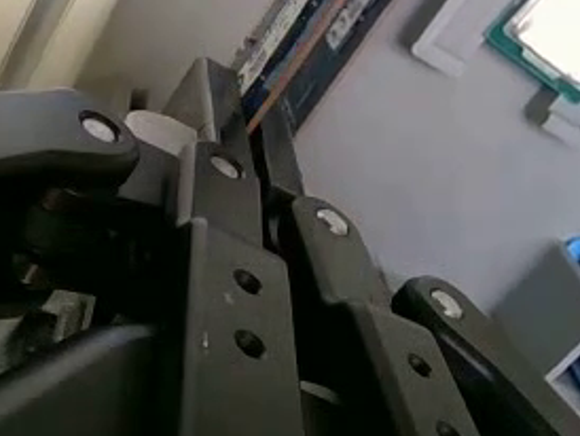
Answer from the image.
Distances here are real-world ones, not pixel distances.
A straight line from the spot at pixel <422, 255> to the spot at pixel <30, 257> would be 193 millimetres long.
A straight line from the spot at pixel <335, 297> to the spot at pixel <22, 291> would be 39 millimetres long.
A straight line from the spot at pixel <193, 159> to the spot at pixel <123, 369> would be 42 millimetres long.
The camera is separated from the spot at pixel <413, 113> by 251 millimetres.
